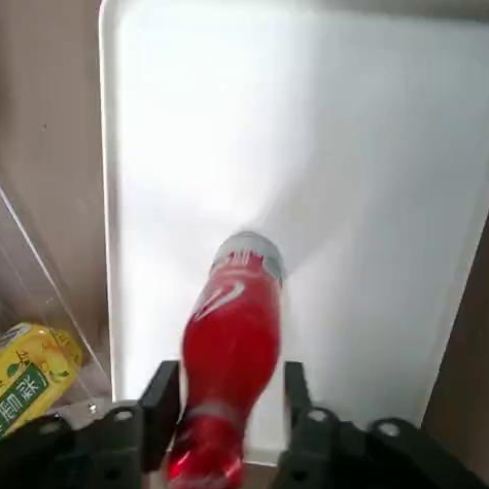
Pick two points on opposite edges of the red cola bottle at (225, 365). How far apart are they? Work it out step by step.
Real size ≈ 3.9 cm
Edges: (182, 359), (273, 372)
Apparent size = √((273 − 182)² + (372 − 359)²) = 92 px
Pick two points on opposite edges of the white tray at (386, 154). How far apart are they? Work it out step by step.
Real size ≈ 27.5 cm
Edges: (106, 213), (487, 213)
Apparent size = 487 − 106 = 381 px
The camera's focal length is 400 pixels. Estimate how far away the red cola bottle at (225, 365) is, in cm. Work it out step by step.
Distance from the camera = focal length × real size / apparent size = 400 × 3.9 / 92 = 17.0 cm
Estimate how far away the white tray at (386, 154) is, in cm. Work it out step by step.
Distance from the camera = focal length × real size / apparent size = 400 × 27.5 / 381 = 28.9 cm
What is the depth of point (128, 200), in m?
0.297
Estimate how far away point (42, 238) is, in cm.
31.7
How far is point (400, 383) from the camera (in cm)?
33.0
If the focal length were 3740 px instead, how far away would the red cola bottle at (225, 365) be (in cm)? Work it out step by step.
Distance from the camera = focal length × real size / apparent size = 3740 × 3.9 / 92 = 158.5 cm
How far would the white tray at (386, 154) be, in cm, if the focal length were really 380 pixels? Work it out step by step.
Distance from the camera = focal length × real size / apparent size = 380 × 27.5 / 381 = 27.4 cm
